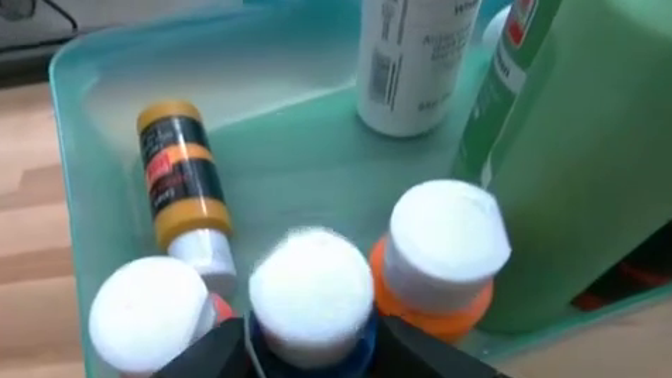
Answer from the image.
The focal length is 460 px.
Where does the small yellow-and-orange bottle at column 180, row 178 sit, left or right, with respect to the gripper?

left

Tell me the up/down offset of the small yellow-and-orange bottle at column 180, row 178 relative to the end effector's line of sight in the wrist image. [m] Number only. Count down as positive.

-0.016

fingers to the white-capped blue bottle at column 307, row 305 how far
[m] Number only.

0.017

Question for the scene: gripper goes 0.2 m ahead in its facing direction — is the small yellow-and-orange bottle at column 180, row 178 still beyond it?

no

